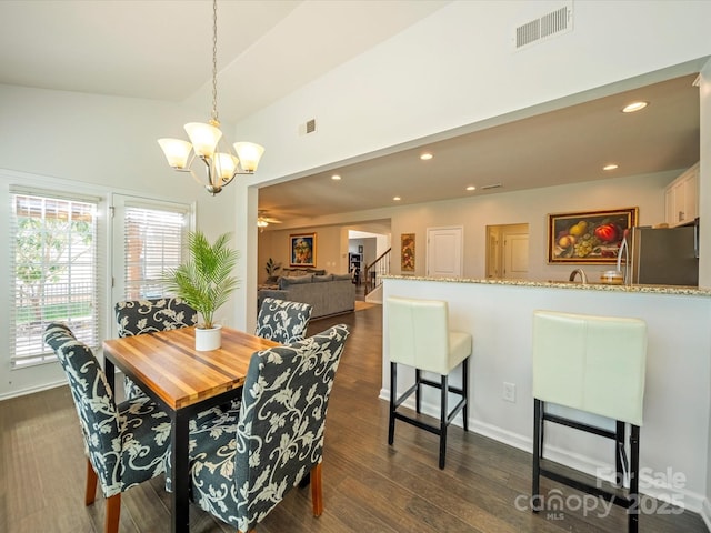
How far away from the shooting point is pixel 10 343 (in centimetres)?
265

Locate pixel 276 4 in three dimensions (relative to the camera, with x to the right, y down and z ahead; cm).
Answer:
(-57, -187, 203)

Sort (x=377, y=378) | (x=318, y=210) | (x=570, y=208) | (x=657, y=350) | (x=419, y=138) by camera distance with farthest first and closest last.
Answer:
1. (x=318, y=210)
2. (x=570, y=208)
3. (x=377, y=378)
4. (x=419, y=138)
5. (x=657, y=350)

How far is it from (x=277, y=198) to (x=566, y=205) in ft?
19.5

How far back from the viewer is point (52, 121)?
2752 millimetres

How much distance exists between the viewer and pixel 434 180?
16.8 ft

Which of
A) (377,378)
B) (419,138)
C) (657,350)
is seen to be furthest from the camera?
(377,378)

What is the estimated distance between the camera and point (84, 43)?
214 centimetres

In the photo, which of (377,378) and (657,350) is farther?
(377,378)

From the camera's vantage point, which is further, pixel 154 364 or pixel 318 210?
pixel 318 210

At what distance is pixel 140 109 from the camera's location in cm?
327

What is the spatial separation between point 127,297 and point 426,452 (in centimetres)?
350

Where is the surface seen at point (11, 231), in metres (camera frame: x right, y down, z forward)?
(-3.15, -0.32, 2.61)

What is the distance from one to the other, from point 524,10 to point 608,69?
649mm

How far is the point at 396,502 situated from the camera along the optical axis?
1.58 meters

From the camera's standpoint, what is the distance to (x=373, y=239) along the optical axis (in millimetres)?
15219

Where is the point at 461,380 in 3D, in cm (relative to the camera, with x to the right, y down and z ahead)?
(88, 95, 236)

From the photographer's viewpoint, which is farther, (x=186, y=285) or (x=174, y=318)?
(x=174, y=318)

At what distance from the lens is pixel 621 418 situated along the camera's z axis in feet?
4.62

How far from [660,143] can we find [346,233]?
24.1ft

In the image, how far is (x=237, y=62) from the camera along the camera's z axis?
2691mm

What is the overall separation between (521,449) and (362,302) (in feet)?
22.8

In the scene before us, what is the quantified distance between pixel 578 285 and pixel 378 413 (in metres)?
1.84
